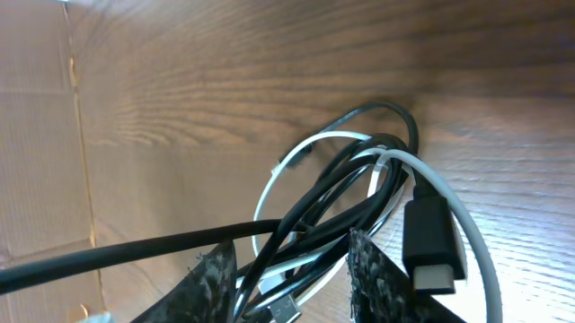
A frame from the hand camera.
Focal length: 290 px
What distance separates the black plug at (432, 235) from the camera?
81 mm

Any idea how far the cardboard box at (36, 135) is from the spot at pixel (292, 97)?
751 mm

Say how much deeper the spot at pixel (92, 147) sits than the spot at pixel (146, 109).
257 mm

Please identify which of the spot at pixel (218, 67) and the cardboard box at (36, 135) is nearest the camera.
the spot at pixel (218, 67)

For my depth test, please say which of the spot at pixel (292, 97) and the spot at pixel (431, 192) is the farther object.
the spot at pixel (292, 97)

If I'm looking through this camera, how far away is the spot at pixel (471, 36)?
143 mm

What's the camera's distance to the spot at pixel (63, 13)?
705 mm

